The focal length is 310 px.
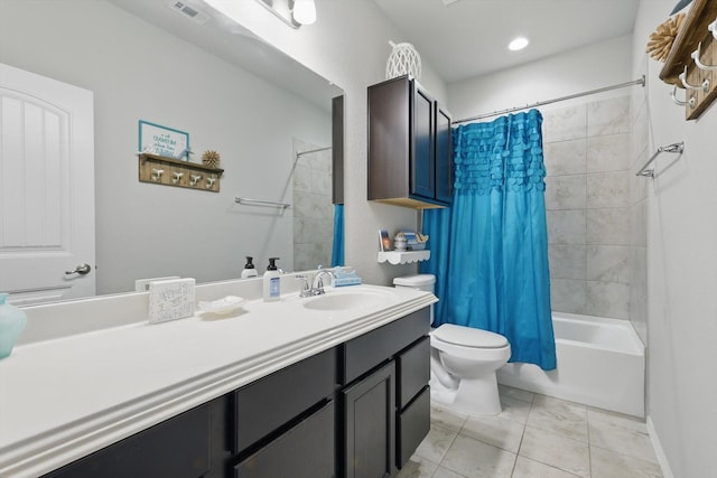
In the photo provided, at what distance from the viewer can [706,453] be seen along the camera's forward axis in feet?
3.19

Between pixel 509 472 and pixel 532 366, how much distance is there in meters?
0.89

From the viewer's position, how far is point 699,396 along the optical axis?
102 centimetres

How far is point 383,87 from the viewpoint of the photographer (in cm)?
186

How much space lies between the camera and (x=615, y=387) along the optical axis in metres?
1.89

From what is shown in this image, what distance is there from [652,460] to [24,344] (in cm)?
249

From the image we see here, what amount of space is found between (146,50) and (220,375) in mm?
969

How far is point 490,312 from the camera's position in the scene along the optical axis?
7.40ft

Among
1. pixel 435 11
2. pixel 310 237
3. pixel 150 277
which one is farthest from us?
pixel 435 11

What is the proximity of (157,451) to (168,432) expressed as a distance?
1.2 inches

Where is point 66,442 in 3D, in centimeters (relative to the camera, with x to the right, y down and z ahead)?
(-40, 28, 43)

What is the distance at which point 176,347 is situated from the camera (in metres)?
0.73

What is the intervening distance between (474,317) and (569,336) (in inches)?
32.5

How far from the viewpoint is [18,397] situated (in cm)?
50

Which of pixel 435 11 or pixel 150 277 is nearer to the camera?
pixel 150 277

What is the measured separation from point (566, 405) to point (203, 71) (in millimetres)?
2658

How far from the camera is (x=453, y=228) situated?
2.43m

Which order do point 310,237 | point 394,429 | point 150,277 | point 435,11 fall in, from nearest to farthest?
1. point 150,277
2. point 394,429
3. point 310,237
4. point 435,11

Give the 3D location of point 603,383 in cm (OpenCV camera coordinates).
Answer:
(151, 89, 193)

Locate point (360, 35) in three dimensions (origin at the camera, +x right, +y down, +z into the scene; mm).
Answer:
(10, -1227, 1873)

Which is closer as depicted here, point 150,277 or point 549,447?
point 150,277

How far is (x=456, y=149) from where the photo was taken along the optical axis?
239cm

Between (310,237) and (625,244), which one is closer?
(310,237)
